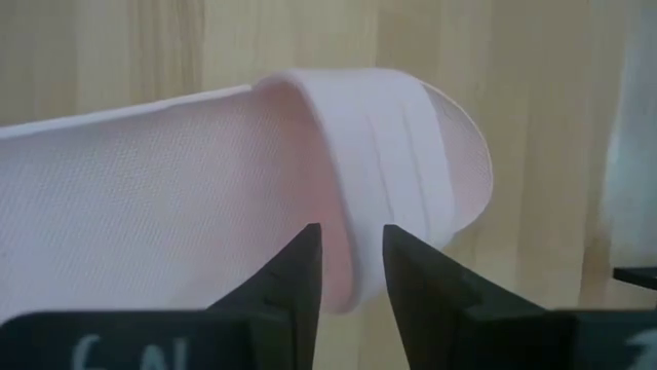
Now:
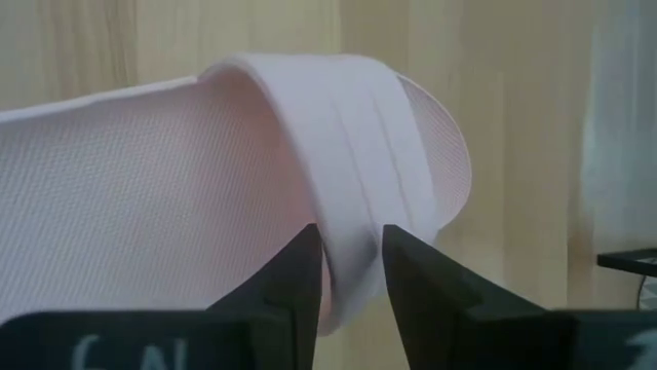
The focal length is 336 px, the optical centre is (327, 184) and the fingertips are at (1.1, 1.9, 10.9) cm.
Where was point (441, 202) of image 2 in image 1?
[459, 207]
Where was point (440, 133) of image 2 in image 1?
[464, 141]
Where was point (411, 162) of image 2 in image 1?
[436, 169]
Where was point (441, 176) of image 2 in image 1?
[463, 183]
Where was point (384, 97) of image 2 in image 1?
[415, 108]
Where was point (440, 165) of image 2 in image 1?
[462, 173]
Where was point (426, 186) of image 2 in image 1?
[448, 192]
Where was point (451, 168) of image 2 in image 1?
[472, 175]
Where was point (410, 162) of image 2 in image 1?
[435, 169]
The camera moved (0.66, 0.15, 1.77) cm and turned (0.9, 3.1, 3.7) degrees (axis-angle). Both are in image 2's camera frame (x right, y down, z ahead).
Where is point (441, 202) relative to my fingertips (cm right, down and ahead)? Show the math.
Same point in image 1: (459, 207)
Lens distortion: small
Corrected for the turn = (459, 207) rotated by (-0.9, -3.1, -3.7) degrees = (440, 204)
Shift in y = 204 - 202 = 2 px, too small to triangulate
Depth ≈ 17.1 cm
Right of the camera = (x - centre x) · depth / focal length = (441 - 327) · 17.1 / 336 = 5.8 cm
Down from the camera = (y - centre y) · depth / focal length = (202 - 184) · 17.1 / 336 = 0.9 cm
From the fingertips = (right, down, depth) - fingertips = (5.8, 0.9, 17.1) - (1.1, 1.9, 10.9) = (4.7, -1.0, 6.2) cm
Would the fingertips close on that exact spot? no
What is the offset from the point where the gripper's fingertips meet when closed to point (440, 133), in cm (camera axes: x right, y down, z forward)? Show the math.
Same point in image 1: (464, 141)
Lens distortion: small
Corrected for the turn = (464, 141) rotated by (-0.9, -3.1, -3.7) degrees = (440, 139)
Shift in y = 139 - 133 = 6 px, too small to triangulate
Depth ≈ 17.2 cm
Right of the camera = (x - centre x) · depth / focal length = (440 - 327) · 17.2 / 336 = 5.8 cm
Down from the camera = (y - centre y) · depth / focal length = (133 - 184) · 17.2 / 336 = -2.6 cm
From the fingertips = (right, down, depth) - fingertips = (5.8, -2.6, 17.2) - (1.1, 1.9, 10.9) = (4.7, -4.5, 6.3) cm
Would the fingertips close on that exact spot? no
